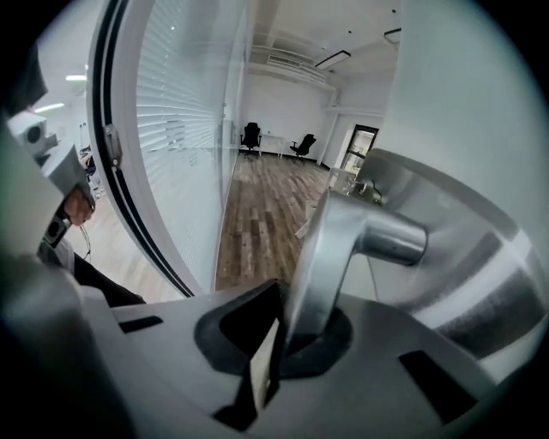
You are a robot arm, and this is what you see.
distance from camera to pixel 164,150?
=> About 32.2cm.
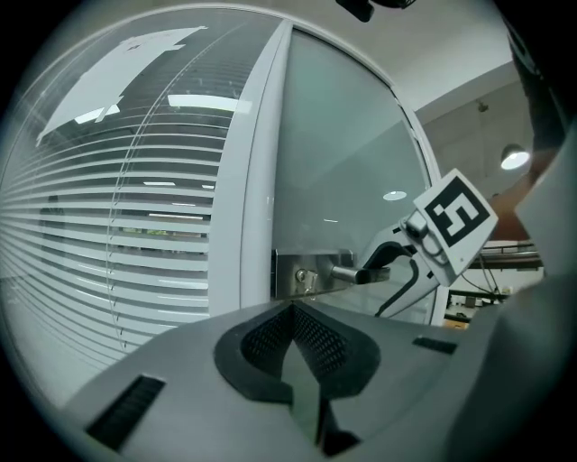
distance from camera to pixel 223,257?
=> About 13.3cm.
